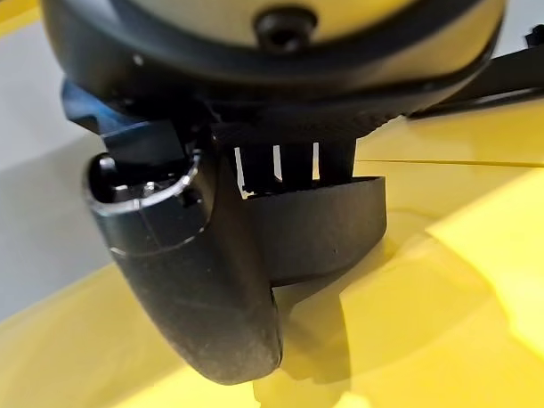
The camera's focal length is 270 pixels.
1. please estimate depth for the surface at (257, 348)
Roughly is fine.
Around 3 inches.
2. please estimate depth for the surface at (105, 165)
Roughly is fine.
Around 2 inches.
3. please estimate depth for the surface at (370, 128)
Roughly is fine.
Around 3 inches.
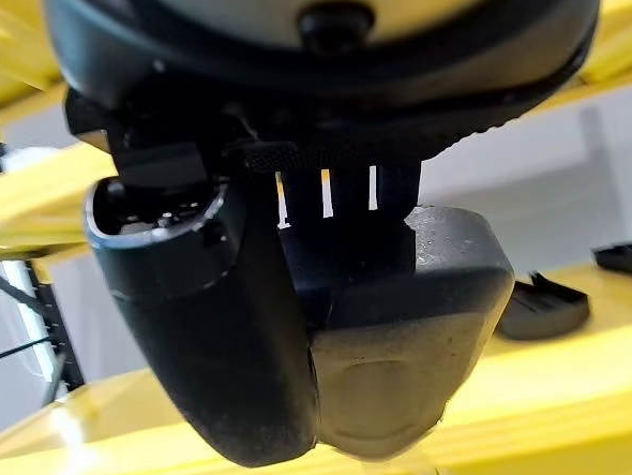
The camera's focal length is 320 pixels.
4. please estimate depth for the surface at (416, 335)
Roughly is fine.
Around 3 inches.
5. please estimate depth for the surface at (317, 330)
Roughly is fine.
Around 3 inches.
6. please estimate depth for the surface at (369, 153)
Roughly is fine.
Around 3 inches.
